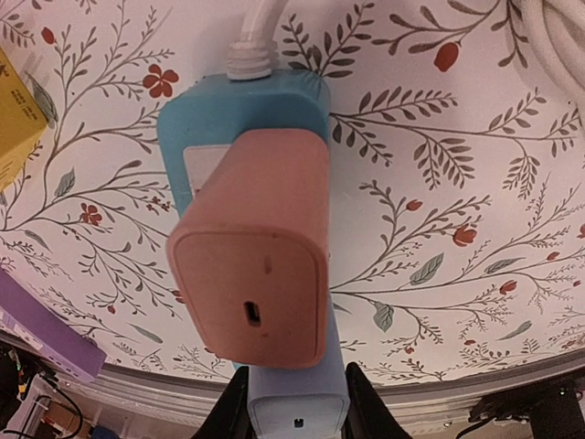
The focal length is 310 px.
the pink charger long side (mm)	54
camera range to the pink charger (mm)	46
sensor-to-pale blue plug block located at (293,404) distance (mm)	70
